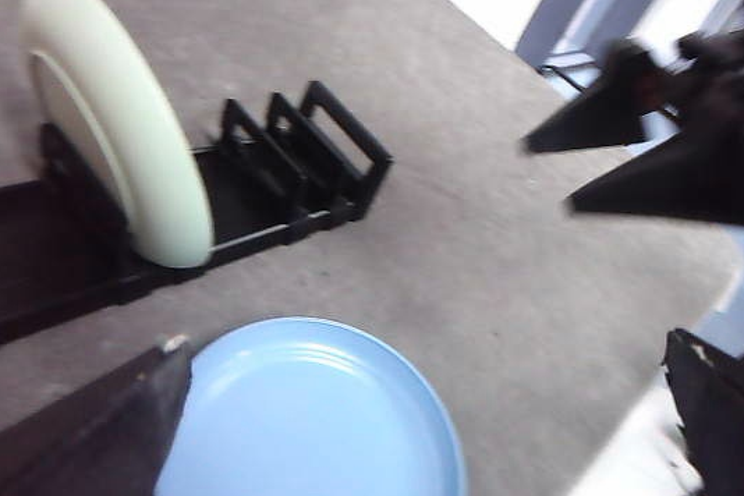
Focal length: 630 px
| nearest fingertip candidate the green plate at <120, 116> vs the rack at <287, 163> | the green plate |
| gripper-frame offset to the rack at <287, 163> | left 11.8 centimeters, down 8.3 centimeters, forward 39.2 centimeters |
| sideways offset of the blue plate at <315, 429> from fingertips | left 7.9 centimeters |
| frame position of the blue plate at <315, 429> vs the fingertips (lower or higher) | lower |
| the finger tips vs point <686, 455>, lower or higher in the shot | higher |
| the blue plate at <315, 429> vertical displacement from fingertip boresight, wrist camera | down 22.8 centimeters |
